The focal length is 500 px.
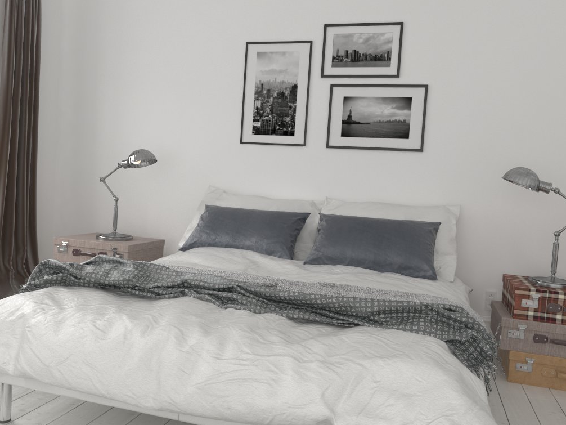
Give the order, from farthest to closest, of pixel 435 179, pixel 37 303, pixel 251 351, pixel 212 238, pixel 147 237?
1. pixel 147 237
2. pixel 435 179
3. pixel 212 238
4. pixel 37 303
5. pixel 251 351

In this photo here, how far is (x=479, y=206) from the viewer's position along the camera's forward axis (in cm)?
355

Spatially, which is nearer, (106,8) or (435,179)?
(435,179)

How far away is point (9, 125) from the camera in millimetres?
3897

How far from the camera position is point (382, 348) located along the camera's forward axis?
1.65 metres

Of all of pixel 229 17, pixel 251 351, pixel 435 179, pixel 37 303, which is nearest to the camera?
pixel 251 351

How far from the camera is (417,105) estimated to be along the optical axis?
3644 mm

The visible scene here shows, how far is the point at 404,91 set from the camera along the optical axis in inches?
144

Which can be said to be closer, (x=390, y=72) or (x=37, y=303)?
(x=37, y=303)

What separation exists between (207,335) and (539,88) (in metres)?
2.92

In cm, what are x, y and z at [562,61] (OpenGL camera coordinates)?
(189, 102, -338)

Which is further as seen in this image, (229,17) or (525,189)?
(229,17)

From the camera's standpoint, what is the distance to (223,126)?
4095 mm

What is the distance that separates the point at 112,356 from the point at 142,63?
317cm

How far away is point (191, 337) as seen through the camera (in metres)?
1.74

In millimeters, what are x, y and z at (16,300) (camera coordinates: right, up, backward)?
(-1077, -354, -2017)

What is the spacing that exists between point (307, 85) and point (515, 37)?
1.50 m

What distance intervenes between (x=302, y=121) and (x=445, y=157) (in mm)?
1107

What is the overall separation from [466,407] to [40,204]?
13.4ft

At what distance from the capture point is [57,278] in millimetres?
2241

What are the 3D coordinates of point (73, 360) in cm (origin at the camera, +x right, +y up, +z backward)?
(-73, -52, -174)

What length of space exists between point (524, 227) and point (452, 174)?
608 mm

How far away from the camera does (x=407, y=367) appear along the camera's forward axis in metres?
1.54
